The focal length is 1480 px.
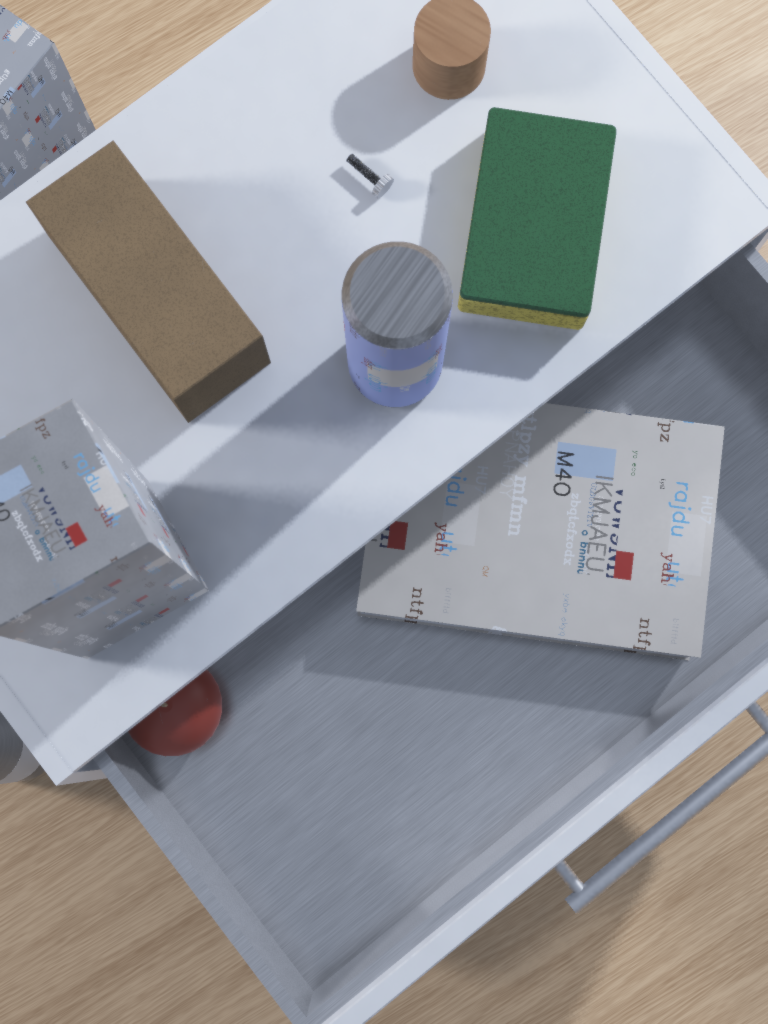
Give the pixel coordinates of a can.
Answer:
(396, 322)

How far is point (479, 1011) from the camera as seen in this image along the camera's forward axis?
1.137 metres

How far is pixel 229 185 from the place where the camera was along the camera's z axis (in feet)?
2.784

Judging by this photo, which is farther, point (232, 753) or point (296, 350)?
point (232, 753)

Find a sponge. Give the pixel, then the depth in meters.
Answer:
[537,218], 0.813 meters

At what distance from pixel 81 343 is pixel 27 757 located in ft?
1.227

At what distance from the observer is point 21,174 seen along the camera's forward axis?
3.403ft

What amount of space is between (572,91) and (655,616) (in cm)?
31.3

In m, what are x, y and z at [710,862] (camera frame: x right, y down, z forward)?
(0.254, 0.273, 1.154)

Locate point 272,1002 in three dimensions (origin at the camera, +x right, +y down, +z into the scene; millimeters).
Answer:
(-86, 377, 1138)

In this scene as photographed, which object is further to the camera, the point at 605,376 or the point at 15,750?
the point at 15,750

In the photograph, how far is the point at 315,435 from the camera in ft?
2.712

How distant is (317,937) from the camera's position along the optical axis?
2.951 feet

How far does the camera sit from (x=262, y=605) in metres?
0.812

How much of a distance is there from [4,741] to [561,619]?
1.313 feet

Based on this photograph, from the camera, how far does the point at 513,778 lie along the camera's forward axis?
0.914 meters

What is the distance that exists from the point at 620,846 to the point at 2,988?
1.606 ft

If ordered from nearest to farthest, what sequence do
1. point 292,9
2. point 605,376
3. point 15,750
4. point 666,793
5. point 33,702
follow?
1. point 33,702
2. point 292,9
3. point 605,376
4. point 15,750
5. point 666,793

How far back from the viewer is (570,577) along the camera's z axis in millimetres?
897
